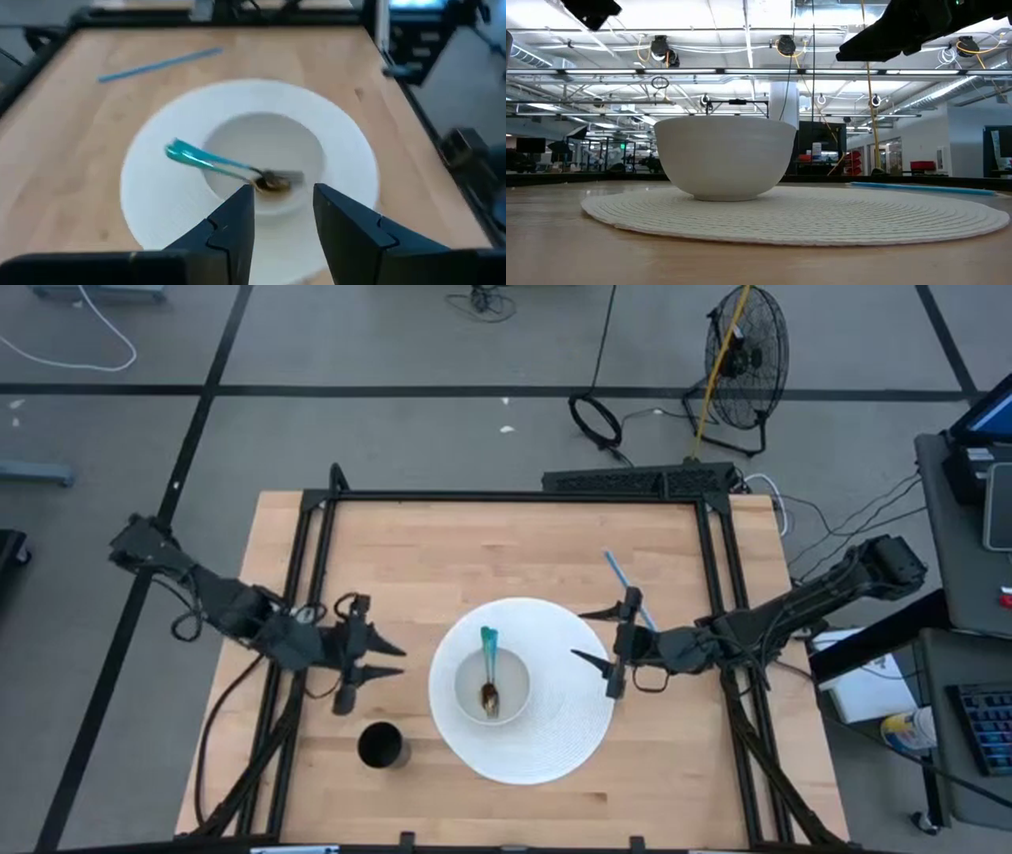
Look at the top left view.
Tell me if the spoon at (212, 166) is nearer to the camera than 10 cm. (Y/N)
N
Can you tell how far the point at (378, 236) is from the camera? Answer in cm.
6.2
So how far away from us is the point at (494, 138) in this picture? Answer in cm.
151.2
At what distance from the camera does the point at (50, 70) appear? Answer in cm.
54.1
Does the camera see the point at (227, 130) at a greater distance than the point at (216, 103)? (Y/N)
N
